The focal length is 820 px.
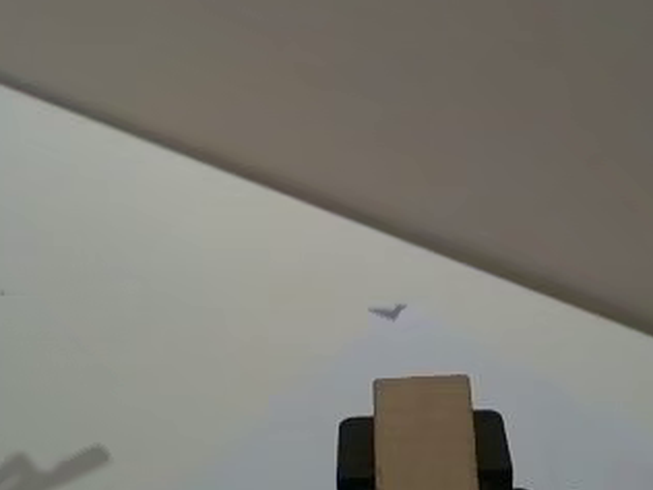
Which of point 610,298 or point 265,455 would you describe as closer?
point 265,455

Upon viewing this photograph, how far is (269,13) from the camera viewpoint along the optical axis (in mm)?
419

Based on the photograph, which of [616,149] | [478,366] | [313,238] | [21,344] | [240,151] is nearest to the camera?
[616,149]

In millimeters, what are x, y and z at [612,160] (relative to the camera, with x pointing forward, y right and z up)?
(349, 126, 37)

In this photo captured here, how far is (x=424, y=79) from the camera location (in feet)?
1.264

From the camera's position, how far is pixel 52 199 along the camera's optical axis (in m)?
0.486

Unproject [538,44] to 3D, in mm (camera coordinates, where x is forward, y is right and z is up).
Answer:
(338, 90, 85)

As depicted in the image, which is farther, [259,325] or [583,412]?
[259,325]

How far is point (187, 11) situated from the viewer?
1.491 ft

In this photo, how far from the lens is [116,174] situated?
1.651 feet

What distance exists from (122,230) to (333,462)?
193mm

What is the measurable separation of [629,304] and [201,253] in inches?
8.82

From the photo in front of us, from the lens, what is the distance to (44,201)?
0.485 meters

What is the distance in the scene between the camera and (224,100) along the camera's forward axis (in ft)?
1.570

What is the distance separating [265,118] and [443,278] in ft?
0.451

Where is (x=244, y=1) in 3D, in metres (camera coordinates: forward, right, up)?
(0.425, -0.042, 0.127)

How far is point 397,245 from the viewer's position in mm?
445

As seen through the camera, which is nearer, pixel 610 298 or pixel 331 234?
pixel 610 298

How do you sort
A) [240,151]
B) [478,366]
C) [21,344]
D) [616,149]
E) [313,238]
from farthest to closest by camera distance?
[240,151]
[313,238]
[21,344]
[478,366]
[616,149]

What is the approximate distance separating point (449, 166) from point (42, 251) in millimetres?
224

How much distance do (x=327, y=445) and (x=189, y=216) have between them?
17.5cm

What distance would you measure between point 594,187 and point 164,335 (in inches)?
8.49

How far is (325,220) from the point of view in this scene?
18.27 inches
